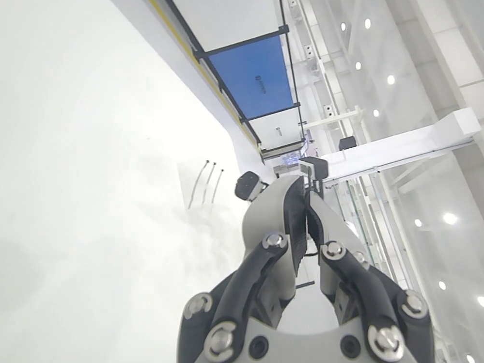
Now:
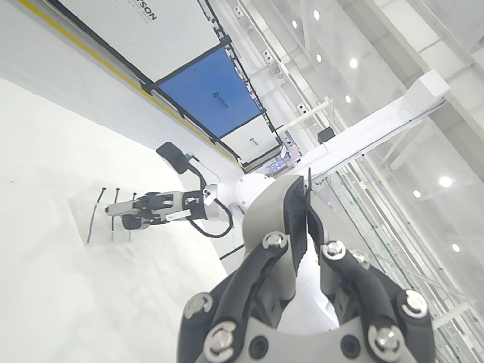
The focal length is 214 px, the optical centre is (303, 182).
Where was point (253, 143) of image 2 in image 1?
[278, 132]
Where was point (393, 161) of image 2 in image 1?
[403, 184]
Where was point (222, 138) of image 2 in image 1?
[250, 120]
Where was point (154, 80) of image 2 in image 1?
[206, 50]
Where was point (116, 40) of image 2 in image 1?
[183, 3]
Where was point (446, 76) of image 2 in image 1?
[480, 117]
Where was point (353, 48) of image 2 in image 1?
[394, 65]
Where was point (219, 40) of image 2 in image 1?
[278, 28]
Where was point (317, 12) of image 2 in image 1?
[369, 21]
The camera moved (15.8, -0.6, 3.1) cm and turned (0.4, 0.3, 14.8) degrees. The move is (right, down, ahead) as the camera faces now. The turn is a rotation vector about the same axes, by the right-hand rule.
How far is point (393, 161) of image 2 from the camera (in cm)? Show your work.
Same point in image 1: (403, 184)
Lens distortion: small
Corrected for the turn = (403, 184) rotated by (-0.4, -0.3, -14.8) degrees = (399, 160)
Shift in x = 399 - 393 = 6 px, too small to triangulate
Depth ~ 458.7 cm
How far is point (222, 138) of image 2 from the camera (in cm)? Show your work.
Same point in image 1: (250, 120)
Lens distortion: small
Corrected for the turn = (250, 120) rotated by (-0.4, -0.3, -14.8) degrees = (235, 137)
Shift in x = 235 - 222 = 13 px
Pixels from centre = 235 - 303 = -68 px
Depth = (focal length * move right - pixels from centre * move ahead) / shift = (214 * 15.8 - (-68) * 3.1) / 13 = (3381.2 - (-210.8)) / 13 = 3592 / 13 = 276.3 cm
